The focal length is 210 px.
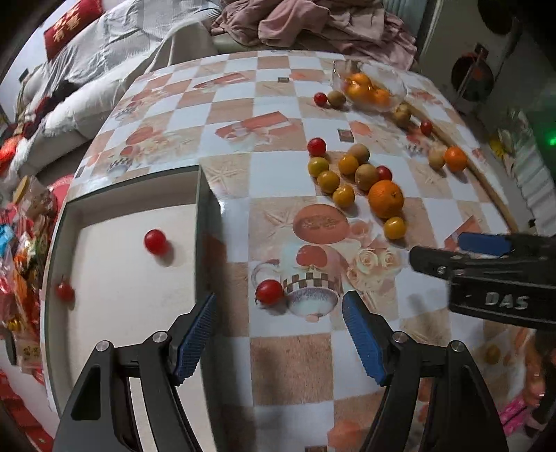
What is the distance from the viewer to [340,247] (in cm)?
18.9

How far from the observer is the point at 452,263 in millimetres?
92

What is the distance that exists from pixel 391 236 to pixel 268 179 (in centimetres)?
13.5

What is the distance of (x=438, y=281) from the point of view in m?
0.174

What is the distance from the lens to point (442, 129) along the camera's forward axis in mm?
274

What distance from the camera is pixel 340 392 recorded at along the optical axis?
0.139 m

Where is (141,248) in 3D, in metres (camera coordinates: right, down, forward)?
(-0.138, 0.011, 0.183)

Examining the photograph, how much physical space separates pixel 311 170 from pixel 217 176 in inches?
3.93

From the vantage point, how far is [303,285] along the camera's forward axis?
0.576ft

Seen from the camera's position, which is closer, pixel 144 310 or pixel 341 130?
pixel 144 310

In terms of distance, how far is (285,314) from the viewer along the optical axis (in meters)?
0.166

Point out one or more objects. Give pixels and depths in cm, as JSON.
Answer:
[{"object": "table", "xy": [285, 216], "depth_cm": 20.0}, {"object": "worktop", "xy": [295, 364], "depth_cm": 15.0}, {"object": "glossy red cherry tomato", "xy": [269, 291], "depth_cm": 15.8}, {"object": "white tray", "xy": [121, 278], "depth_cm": 16.9}]

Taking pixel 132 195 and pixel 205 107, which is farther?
pixel 205 107

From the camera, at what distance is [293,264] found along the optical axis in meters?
0.182

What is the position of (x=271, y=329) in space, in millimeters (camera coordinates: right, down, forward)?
(-7, 74, 162)

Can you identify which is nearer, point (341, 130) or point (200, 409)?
point (200, 409)

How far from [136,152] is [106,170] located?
0.192 ft

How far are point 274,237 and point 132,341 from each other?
0.167 meters
